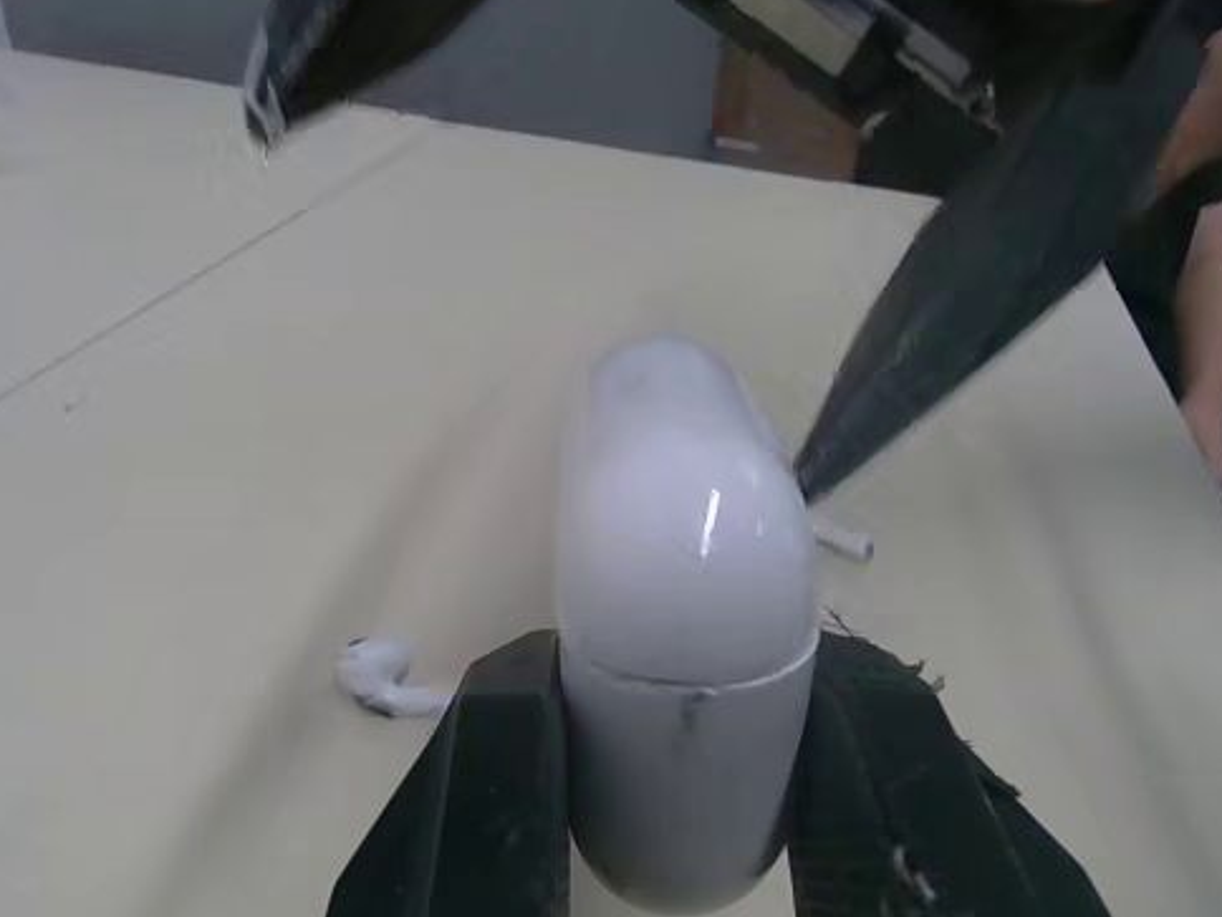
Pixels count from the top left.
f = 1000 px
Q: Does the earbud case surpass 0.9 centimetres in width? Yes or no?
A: Yes.
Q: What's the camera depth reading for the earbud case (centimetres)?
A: Approximately 7.2 centimetres.
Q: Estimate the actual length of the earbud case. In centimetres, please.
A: Approximately 5.2 centimetres.
